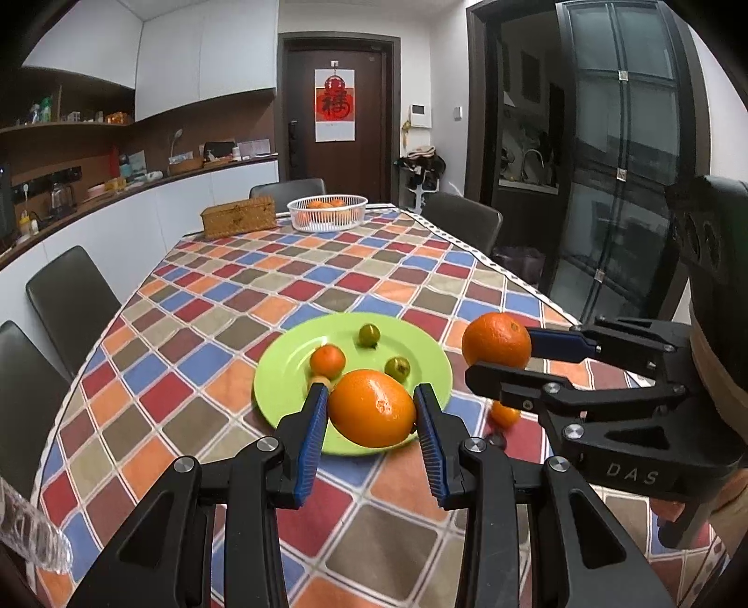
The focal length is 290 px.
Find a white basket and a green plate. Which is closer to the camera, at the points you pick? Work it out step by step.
White basket: pixel (327, 213), depth ≈ 82.5 cm
Green plate: pixel (281, 369), depth ≈ 32.3 cm
Compare the depths: 32.3 < 82.5
Closer: green plate
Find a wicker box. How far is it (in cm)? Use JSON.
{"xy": [238, 216], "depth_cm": 83.8}
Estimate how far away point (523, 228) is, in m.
2.15
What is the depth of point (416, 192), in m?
2.09
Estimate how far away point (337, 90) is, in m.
1.83
